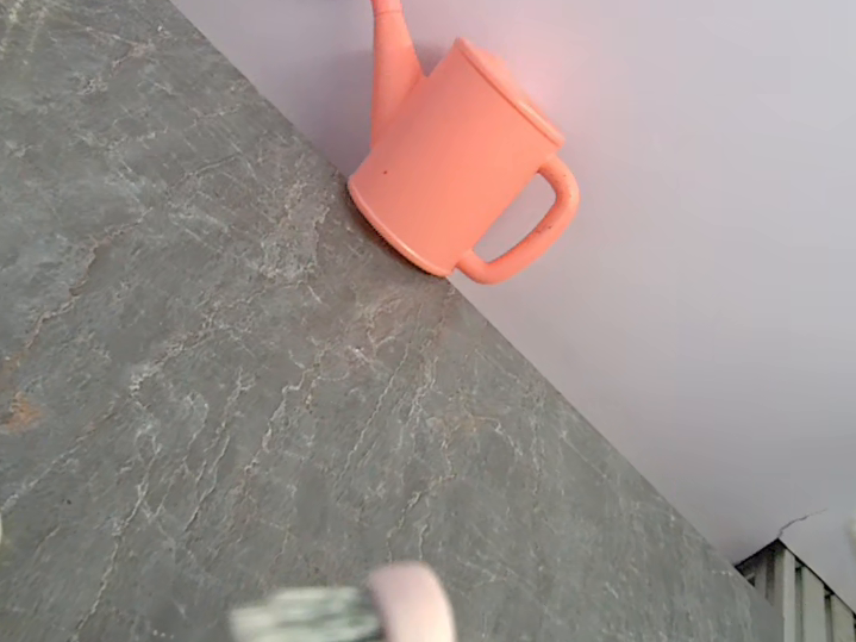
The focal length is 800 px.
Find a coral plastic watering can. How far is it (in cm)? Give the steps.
Position in the image: (462, 139)
Edge pixels: (349, 187), (505, 65)
Apparent size = √((505 − 349)² + (187 − 65)²) = 198 px
Physical size ≈ 12.3 cm
Depth = focal length × physical size ÷ apparent size = 800 × 12.3 ÷ 198 = 49.7 cm
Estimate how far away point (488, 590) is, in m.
0.40
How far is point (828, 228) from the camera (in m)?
0.52
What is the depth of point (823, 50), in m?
0.48
